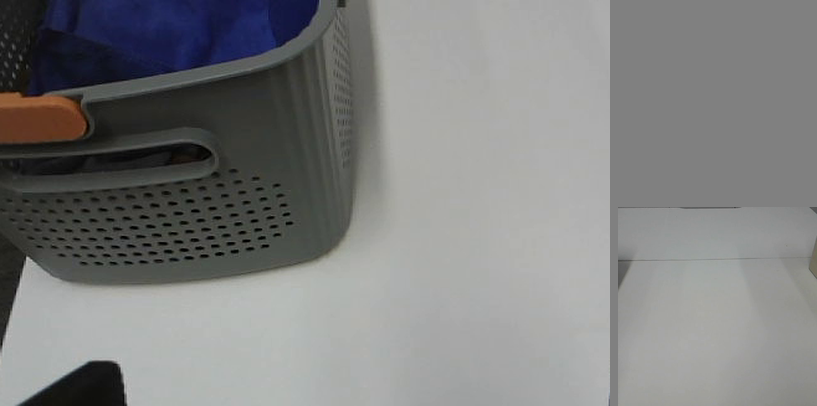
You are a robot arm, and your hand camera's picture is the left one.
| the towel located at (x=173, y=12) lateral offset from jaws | 14 cm left. |
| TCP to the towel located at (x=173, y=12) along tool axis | 40 cm. |
